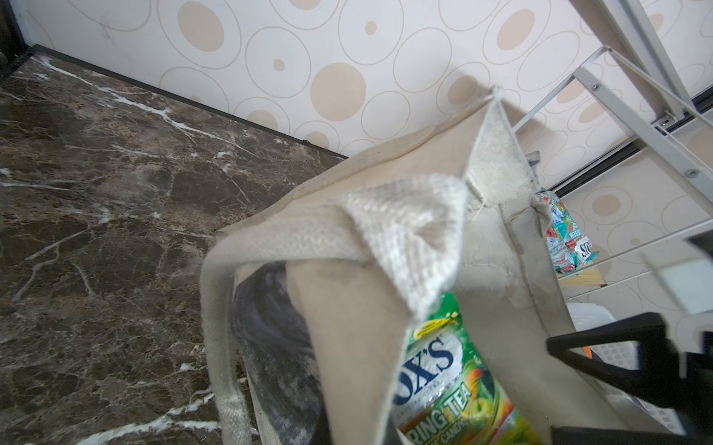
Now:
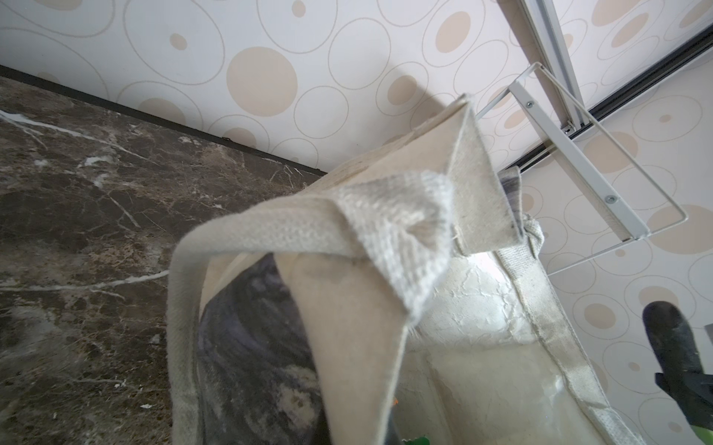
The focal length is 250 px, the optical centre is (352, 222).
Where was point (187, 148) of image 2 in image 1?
[279, 147]
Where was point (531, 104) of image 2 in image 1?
[598, 86]
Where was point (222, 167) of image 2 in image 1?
[303, 162]
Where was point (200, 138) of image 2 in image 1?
[288, 140]
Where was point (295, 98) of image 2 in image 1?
[363, 104]
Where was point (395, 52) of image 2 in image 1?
[456, 55]
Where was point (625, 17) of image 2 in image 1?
out of view
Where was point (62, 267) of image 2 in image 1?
[206, 223]
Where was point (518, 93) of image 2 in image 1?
[585, 78]
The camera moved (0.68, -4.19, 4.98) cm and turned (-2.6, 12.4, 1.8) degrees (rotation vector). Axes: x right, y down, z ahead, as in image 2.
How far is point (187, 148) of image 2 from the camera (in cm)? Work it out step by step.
In image 1: (279, 147)
Lens distortion: small
Corrected for the turn = (279, 147) rotated by (2.6, -12.4, -1.8) degrees = (211, 130)
Disparity in x = 211 - 187 = 24 px
Pixels from centre = 211 - 352 = -141 px
Depth = (focal length · move right - pixels from centre · move ahead) / disparity = (250 · 0.68 - (-141) · 4.98) / 24 = (170 - (-702.18)) / 24 = 872.18 / 24 = 36.3 cm
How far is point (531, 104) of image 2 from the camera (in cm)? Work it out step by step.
In image 1: (598, 86)
Lens distortion: small
Corrected for the turn = (598, 86) rotated by (2.6, -12.4, -1.8) degrees = (510, 88)
Disparity in x = 510 - 531 = -21 px
Pixels from centre = 510 - 352 = 158 px
Depth = (focal length · move right - pixels from centre · move ahead) / disparity = (250 · 0.68 - 158 · 4.98) / (-21) = (170 - 786.84) / (-21) = -616.84 / (-21) = 29.4 cm
